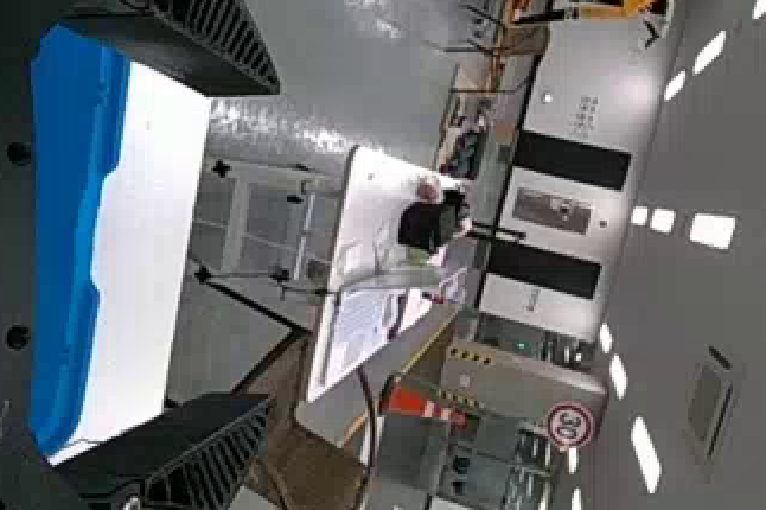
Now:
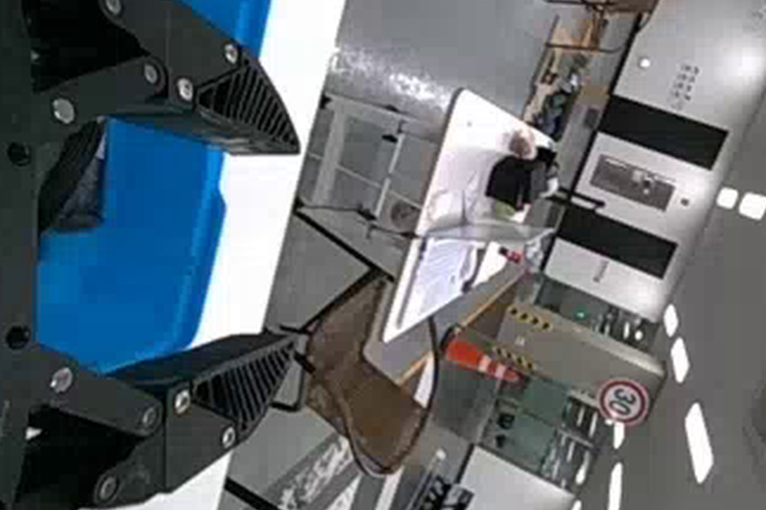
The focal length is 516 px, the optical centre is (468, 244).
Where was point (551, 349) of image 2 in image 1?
[495, 385]
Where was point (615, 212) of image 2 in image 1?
[537, 241]
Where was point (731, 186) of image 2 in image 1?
[642, 204]
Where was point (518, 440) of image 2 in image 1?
[476, 483]
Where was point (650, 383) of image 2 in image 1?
[594, 403]
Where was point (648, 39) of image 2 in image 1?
[546, 77]
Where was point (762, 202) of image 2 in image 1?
[669, 216]
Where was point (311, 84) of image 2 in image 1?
[189, 165]
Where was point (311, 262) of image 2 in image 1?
[230, 330]
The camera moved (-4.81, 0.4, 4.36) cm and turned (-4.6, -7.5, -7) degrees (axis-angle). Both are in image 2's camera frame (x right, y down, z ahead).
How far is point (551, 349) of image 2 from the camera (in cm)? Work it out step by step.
Same point in image 1: (495, 385)
Lens distortion: small
Without the rotation = (495, 385) rotated by (4.6, 7.5, 7) degrees = (547, 349)
Shift in x = 547 - 551 = -4 px, too small to triangulate
Estimated depth ≈ 791.8 cm
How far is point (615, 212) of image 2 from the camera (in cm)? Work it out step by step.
Same point in image 1: (537, 241)
Lens distortion: small
Without the rotation = (537, 241) rotated by (4.6, 7.5, 7) degrees = (610, 212)
Shift in x = 610 - 615 = -5 px, too small to triangulate
Estimated depth ≈ 861.0 cm
